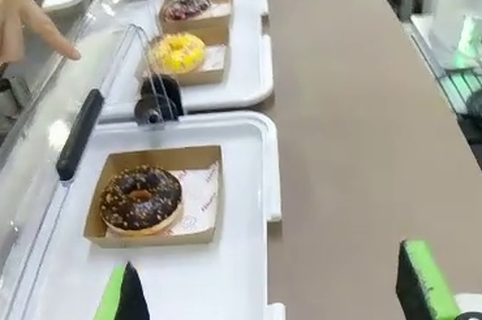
Prompt: Which side edge of the image, right or left, would the donut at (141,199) reach if pushed sideways along the longest route out?
[1] right
[2] left
Response: [1] right

Prompt: If this photo were placed immediately to the left of another photo, would the donut be closer to the join than to this photo's outer edge?
[1] no
[2] yes
Response: [1] no

